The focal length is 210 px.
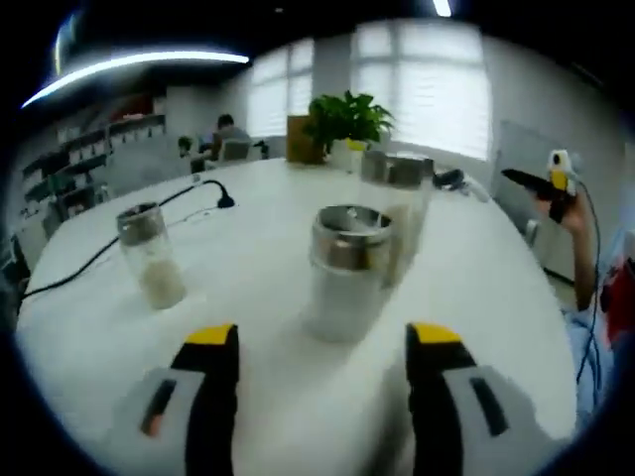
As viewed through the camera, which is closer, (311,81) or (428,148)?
(428,148)

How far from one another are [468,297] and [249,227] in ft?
1.004

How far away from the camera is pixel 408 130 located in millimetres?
2067

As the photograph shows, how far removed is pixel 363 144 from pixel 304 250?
72.7cm

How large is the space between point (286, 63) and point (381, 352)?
3.964 meters

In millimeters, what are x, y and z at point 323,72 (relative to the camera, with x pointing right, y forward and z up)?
(12, 2327, 2363)

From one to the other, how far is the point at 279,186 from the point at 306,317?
1.458 ft

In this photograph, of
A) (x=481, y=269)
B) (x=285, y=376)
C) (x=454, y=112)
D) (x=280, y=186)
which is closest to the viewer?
(x=285, y=376)

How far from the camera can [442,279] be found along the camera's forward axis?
0.203 meters

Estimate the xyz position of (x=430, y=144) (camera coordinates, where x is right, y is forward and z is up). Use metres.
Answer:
(1.222, 1.974, 1.043)

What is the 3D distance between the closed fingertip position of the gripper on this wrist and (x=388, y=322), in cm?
6.6

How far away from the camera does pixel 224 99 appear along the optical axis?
12.531 ft

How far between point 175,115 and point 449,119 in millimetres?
5242

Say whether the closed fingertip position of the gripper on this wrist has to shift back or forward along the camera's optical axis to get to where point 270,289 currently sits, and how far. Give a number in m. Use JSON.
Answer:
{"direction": "forward", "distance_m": 0.060}

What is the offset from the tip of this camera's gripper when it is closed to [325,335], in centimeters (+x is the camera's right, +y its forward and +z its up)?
(0.5, 1.2, -2.1)

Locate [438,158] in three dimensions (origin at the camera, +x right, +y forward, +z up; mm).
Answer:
(1298, 1964, 874)

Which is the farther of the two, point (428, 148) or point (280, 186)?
point (428, 148)

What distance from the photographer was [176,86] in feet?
9.581

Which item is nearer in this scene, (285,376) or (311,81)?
(285,376)

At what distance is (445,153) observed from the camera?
188.9 centimetres

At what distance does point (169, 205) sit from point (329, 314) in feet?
1.565

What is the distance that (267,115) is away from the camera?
325.4 cm

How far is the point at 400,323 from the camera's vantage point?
5.94 inches

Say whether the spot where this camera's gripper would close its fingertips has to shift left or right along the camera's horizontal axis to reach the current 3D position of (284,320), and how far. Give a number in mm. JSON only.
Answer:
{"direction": "left", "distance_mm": 28}

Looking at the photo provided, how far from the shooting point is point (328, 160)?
1014mm

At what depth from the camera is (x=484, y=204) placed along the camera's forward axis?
0.553m

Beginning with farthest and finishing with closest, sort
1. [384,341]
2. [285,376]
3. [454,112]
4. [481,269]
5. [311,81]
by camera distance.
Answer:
[311,81] → [454,112] → [481,269] → [384,341] → [285,376]
